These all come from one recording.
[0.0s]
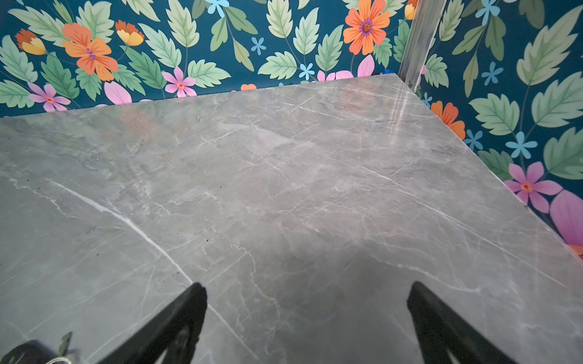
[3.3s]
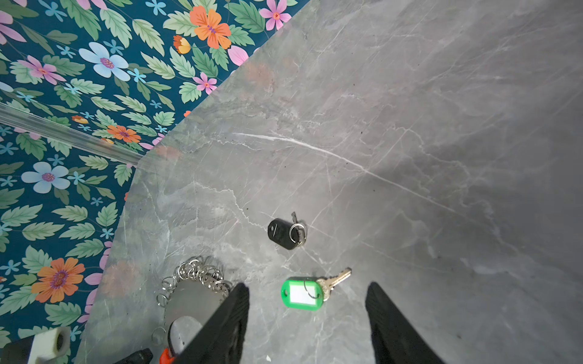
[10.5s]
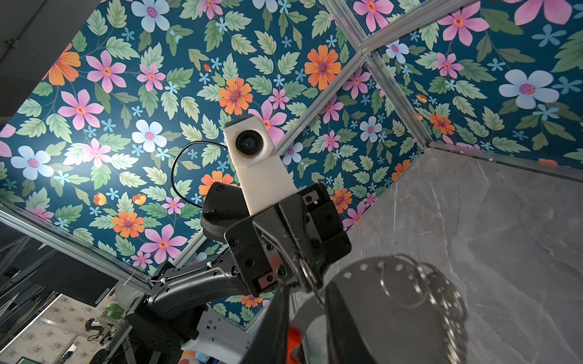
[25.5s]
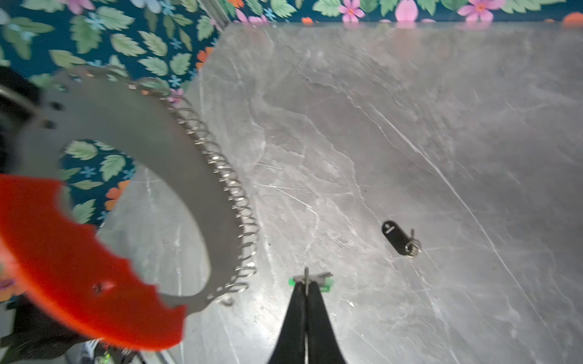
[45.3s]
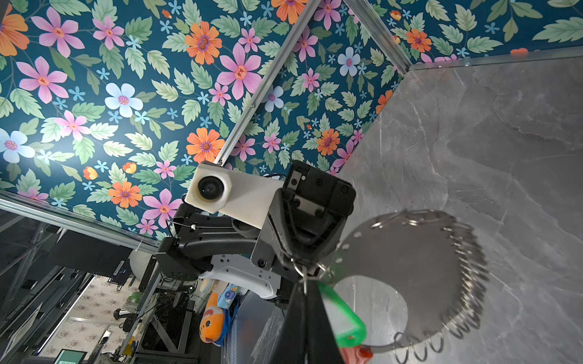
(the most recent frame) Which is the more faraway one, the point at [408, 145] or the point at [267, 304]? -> point at [267, 304]
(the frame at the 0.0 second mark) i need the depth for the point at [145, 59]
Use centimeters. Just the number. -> 37.2
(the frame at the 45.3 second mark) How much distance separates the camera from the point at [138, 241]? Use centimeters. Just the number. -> 71.1
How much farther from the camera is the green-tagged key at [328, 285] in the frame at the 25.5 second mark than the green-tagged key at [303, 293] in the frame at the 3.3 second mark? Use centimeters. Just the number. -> 11.4
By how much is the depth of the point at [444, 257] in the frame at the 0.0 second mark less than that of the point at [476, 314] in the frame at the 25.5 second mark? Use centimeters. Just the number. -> 5.5
